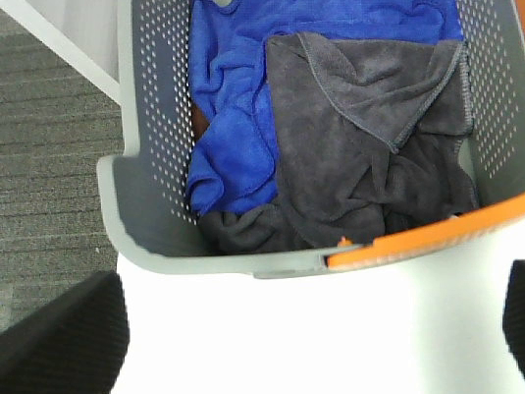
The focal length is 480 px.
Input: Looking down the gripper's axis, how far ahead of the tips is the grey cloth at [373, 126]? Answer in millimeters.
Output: Roughly 291 mm ahead of the tips.
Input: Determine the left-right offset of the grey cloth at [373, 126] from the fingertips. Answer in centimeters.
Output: Roughly 5.6 cm right.
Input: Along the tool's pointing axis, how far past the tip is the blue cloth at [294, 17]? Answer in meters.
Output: 0.372 m forward.
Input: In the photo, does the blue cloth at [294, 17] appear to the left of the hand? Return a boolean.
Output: True
